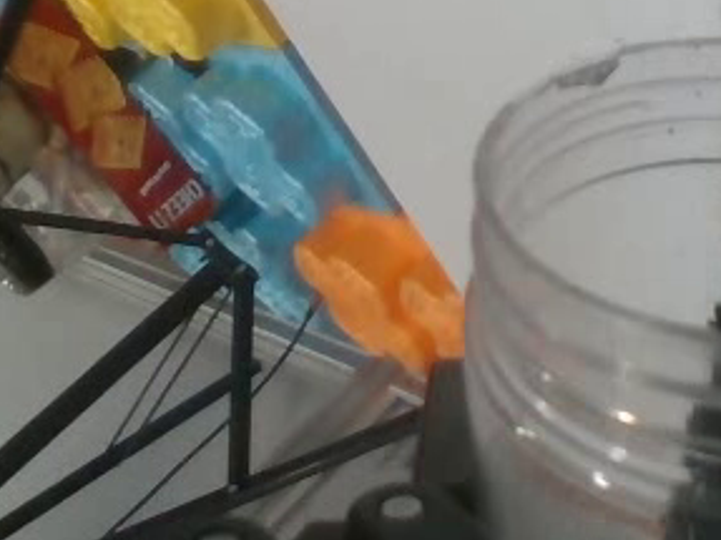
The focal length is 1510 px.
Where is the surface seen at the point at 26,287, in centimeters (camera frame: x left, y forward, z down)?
(24.3, 112.8, 1.2)

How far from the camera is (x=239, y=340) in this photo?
3.522 feet

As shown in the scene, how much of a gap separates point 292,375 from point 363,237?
0.874 ft

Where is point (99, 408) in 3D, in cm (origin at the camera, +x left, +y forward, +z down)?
(24.1, 143.9, 12.7)

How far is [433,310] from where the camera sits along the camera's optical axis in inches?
38.72

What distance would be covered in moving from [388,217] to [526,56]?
0.485 meters

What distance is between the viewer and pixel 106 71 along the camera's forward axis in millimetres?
1104

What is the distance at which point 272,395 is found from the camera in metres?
1.295

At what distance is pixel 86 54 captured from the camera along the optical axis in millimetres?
1096

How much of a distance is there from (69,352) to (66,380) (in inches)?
1.81

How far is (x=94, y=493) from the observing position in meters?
1.347

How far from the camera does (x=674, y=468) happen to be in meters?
0.143

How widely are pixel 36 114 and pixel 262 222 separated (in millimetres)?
184

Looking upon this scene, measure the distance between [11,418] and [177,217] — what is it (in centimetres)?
54.6

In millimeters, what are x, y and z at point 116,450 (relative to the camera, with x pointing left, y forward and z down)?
(190, 1219, 141)

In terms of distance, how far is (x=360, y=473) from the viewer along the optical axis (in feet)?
3.723

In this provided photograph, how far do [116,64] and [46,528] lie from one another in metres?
0.441

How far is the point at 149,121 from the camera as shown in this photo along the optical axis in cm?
111.6
